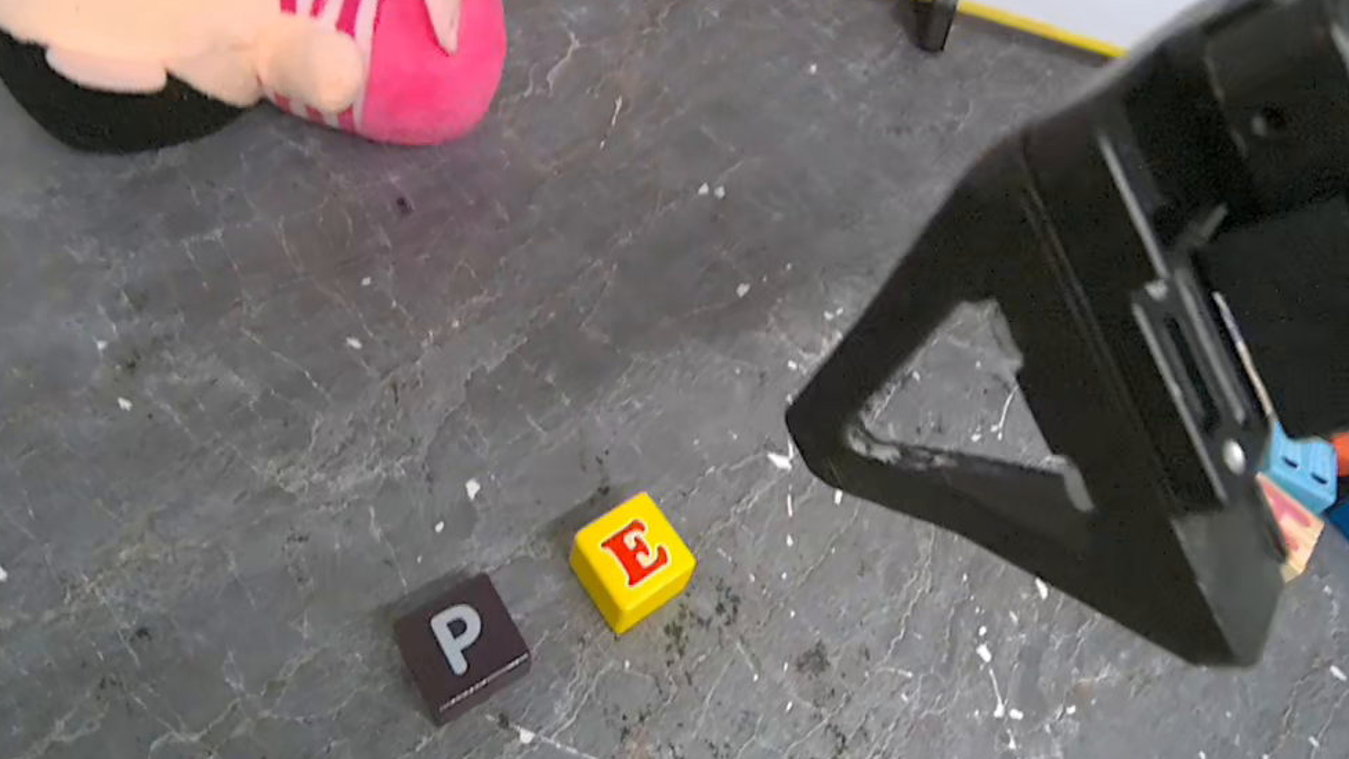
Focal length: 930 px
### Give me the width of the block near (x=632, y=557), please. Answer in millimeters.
32 mm

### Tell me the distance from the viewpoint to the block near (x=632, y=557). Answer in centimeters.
29.1 cm

